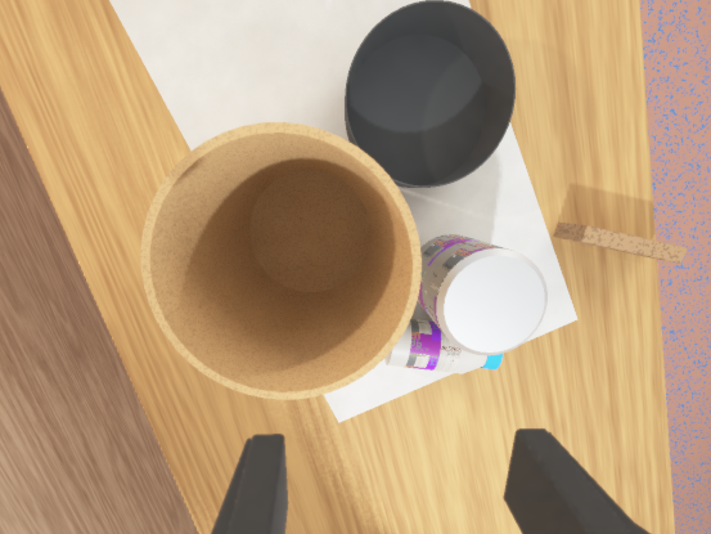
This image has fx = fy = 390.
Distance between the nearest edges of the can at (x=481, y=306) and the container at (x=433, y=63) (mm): 44
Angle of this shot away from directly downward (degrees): 10
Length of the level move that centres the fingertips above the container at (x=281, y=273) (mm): 57
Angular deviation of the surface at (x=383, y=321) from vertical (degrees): 0
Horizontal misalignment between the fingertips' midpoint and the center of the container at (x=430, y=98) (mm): 147
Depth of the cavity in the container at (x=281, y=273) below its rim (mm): 190
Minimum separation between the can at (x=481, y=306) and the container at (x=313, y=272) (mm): 37
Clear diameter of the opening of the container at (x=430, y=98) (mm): 117
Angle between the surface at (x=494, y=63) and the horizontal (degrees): 89
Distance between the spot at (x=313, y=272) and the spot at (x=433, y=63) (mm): 197
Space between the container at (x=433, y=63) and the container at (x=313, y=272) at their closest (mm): 15
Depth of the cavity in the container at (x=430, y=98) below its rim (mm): 50
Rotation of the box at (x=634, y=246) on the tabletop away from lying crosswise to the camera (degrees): 12
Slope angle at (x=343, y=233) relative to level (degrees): 0
